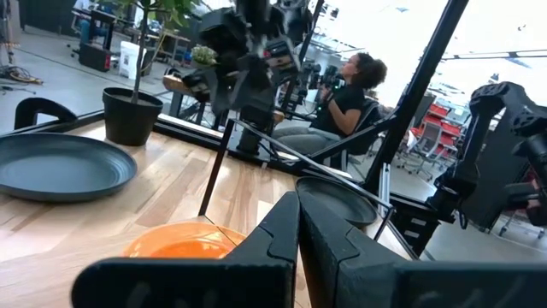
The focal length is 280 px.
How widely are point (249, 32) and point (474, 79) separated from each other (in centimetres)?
492.8

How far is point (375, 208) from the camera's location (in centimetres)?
73.4

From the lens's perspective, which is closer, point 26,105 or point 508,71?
point 26,105

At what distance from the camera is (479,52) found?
4028mm

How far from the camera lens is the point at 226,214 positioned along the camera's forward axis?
1.580 feet

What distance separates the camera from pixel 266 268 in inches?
1.34

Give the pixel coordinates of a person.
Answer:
(347, 97)

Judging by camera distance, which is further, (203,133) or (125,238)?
(203,133)

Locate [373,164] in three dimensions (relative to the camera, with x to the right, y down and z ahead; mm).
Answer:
(283, 25, 800)

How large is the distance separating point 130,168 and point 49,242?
18.4 cm

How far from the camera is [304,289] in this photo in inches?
14.37

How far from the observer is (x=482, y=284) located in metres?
0.04

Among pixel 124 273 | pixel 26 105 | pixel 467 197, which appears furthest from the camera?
pixel 467 197

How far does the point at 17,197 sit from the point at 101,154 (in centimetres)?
15.3

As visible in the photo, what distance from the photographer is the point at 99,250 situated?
316mm

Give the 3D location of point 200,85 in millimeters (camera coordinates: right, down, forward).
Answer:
(-121, -114, 448)

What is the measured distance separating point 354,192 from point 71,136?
0.65 m

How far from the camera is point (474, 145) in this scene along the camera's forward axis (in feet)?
2.44
